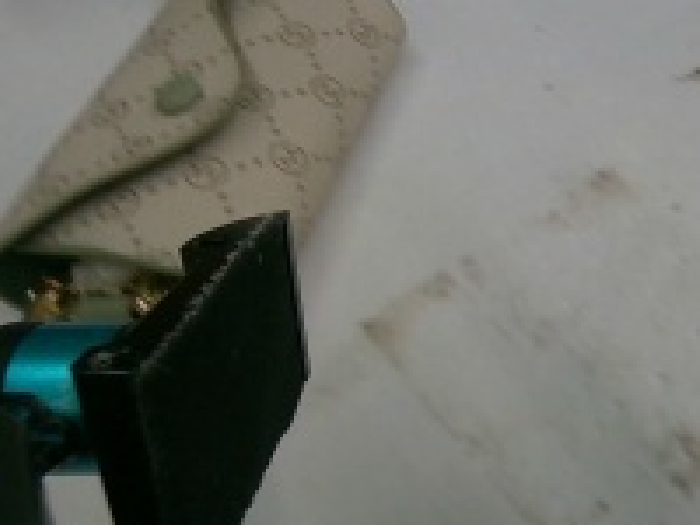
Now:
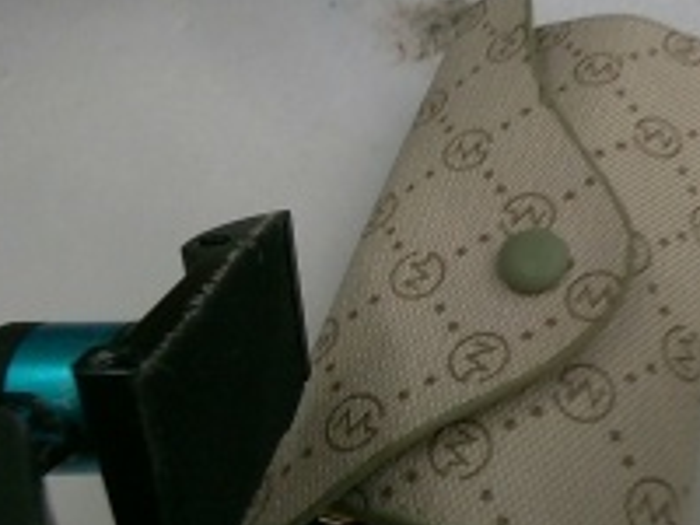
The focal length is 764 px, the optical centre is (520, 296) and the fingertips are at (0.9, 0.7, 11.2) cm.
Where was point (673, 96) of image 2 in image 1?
[315, 10]
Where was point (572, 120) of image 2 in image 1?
[235, 23]
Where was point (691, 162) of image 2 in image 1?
[321, 50]
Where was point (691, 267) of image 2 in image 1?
[307, 112]
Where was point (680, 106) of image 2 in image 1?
[319, 16]
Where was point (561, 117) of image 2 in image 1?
[228, 22]
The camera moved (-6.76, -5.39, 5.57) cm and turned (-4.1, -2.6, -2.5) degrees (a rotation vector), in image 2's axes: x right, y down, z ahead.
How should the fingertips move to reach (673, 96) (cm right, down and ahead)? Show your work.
Match in image 1: (315, 10)
Lens distortion: small
Corrected for the turn = (315, 10) rotated by (4.1, 2.6, 2.5) degrees = (360, -59)
Disparity in x = 360 − 673 = -313 px
Pixels from centre = 360 − 520 = -160 px
Depth = (focal length × move right − pixels from centre × move ahead) / disparity = (764 × (-6.76) − (-160) × 5.57) / (-313) = (-5164.64 − (-891.2)) / (-313) = -4273.44 / (-313) = 13.7 cm
Right of the camera = (x − centre x) × depth / focal length = (673 − 520) × 13.7 / 764 = 2.7 cm
Down from the camera = (y − centre y) × depth / focal length = (96 − 296) × 13.7 / 764 = -3.6 cm
From the fingertips = (right, down, depth) − fingertips = (2.7, -3.6, 13.7) − (0.9, 0.7, 11.2) = (1.8, -4.3, 2.5) cm
Would closing now pinch that exact spot? no
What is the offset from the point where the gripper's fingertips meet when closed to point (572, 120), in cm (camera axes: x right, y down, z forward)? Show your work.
Match in image 1: (235, 23)
Lens distortion: small
Corrected for the turn = (235, 23) rotated by (4.1, 2.6, 2.5) degrees = (280, -47)
Disparity in x = 280 − 572 = -292 px
Pixels from centre = 280 − 520 = -240 px
Depth = (focal length × move right − pixels from centre × move ahead) / disparity = (764 × (-6.76) − (-240) × 5.57) / (-292) = (-5164.64 − (-1336.8)) / (-292) = -3827.84 / (-292) = 13.1 cm
Right of the camera = (x − centre x) × depth / focal length = (572 − 520) × 13.1 / 764 = 0.9 cm
Down from the camera = (y − centre y) × depth / focal length = (120 − 296) × 13.1 / 764 = -3.0 cm
From the fingertips = (right, down, depth) − fingertips = (0.9, -3.0, 13.1) − (0.9, 0.7, 11.2) = (0.0, -3.7, 1.9) cm
Would closing now pinch that exact spot? no
